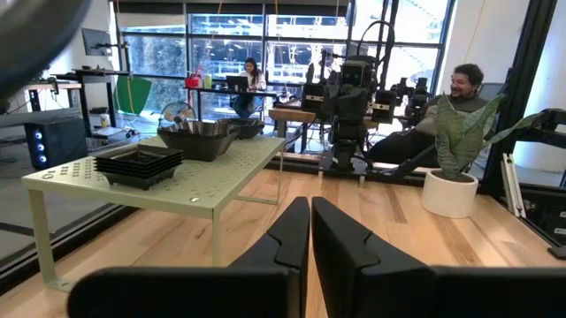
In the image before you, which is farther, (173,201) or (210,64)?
(210,64)

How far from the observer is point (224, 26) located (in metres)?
4.248

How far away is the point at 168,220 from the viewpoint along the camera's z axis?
1.617ft

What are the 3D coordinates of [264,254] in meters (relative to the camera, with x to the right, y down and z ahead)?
(-0.004, 0.021, 0.063)

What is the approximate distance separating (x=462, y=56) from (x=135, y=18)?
4.699m

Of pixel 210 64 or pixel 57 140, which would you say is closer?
pixel 57 140

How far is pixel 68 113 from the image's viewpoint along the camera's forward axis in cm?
314.2

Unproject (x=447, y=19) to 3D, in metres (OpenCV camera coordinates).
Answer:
(2.090, -1.832, 3.651)

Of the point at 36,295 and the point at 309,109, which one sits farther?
the point at 309,109

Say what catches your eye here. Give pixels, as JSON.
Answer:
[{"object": "person", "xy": [464, 84]}]

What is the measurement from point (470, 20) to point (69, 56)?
4898 mm

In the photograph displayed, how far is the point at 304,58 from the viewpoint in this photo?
418.0 cm

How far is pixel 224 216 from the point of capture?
1.703ft

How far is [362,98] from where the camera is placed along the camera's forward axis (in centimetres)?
54.8

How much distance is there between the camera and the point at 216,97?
4.381 meters

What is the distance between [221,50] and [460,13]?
3.251 meters

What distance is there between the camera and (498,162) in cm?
67.0

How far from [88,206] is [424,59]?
4185mm
